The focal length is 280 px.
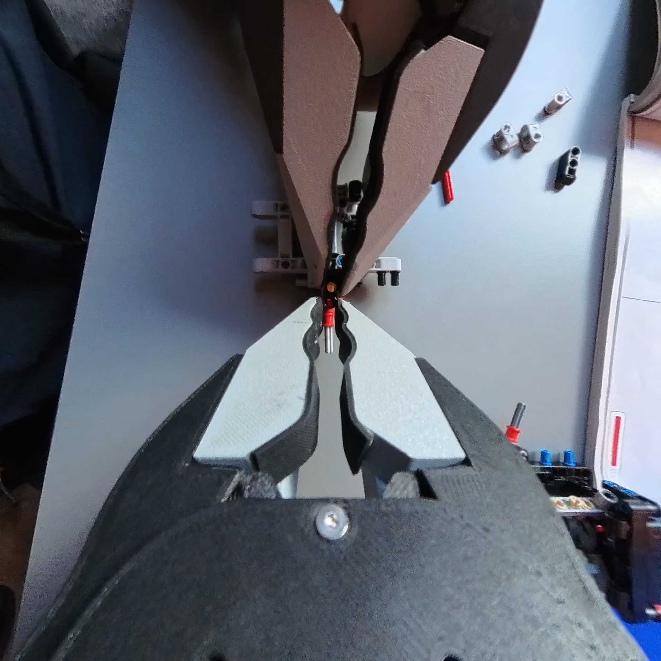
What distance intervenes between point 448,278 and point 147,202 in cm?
19.6

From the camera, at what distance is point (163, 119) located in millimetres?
175

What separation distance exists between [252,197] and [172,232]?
0.054m

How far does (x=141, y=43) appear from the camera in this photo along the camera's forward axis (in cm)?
17.6

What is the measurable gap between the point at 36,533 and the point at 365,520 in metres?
0.223

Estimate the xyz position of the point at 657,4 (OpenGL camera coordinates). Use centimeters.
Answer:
(21.0, 20.9, -17.8)

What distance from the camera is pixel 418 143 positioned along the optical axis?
0.104 metres

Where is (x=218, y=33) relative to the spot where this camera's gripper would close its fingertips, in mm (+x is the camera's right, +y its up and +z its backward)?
(-72, 178, -27)

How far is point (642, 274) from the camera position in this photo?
18.0cm

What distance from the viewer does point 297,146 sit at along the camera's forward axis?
4.03 inches

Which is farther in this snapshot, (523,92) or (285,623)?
(523,92)

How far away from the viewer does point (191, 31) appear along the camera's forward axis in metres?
0.179

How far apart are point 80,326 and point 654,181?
0.380 meters

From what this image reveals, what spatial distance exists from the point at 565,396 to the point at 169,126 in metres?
0.308

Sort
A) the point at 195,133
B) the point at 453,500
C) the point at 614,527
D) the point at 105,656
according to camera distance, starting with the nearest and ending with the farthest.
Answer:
the point at 105,656, the point at 453,500, the point at 614,527, the point at 195,133

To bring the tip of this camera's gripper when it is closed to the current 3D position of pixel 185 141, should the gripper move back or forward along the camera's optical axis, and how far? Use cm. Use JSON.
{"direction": "forward", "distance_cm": 2.3}

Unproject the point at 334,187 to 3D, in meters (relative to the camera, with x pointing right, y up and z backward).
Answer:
(0.001, 0.058, -0.112)

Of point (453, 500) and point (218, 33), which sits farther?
point (218, 33)

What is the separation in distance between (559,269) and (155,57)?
11.65 inches

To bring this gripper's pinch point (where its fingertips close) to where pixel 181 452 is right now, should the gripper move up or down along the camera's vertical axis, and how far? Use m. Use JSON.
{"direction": "down", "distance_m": 0.043}

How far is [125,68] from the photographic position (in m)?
0.175

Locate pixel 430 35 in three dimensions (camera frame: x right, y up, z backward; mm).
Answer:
(33, 99, -93)

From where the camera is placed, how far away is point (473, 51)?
0.293 ft

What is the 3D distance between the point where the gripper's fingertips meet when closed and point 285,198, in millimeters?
80

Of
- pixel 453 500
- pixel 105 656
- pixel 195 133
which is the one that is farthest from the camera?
pixel 195 133

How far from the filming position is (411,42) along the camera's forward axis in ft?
0.321
